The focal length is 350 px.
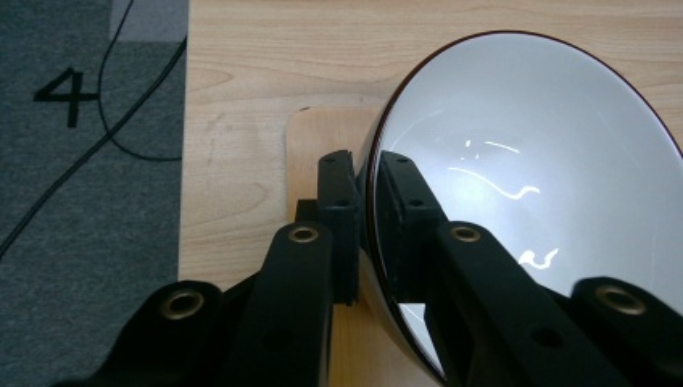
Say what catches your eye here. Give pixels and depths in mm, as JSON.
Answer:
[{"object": "bowl", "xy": [532, 162], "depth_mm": 169}, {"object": "coaster", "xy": [322, 134], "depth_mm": 181}]

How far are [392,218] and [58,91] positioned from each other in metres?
1.039

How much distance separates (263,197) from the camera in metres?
0.173

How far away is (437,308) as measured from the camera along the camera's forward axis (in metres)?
0.079

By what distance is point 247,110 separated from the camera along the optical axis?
18.2 centimetres

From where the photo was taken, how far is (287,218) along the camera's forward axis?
0.171 meters

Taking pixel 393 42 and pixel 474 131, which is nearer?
pixel 474 131

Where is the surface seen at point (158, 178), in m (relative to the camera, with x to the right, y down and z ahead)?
(-0.420, -0.034, 0.805)

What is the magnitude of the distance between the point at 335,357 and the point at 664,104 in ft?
0.793

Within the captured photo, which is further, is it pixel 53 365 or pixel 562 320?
pixel 53 365

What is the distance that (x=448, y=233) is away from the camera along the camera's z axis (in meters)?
0.078

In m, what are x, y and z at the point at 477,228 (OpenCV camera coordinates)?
(0.032, 0.008, 0.080)

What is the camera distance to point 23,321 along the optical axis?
716mm

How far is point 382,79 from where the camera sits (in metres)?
0.195

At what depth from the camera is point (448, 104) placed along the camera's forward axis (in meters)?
0.153

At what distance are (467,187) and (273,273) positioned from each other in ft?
0.424

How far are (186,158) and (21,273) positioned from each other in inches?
33.26

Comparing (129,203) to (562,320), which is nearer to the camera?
(562,320)
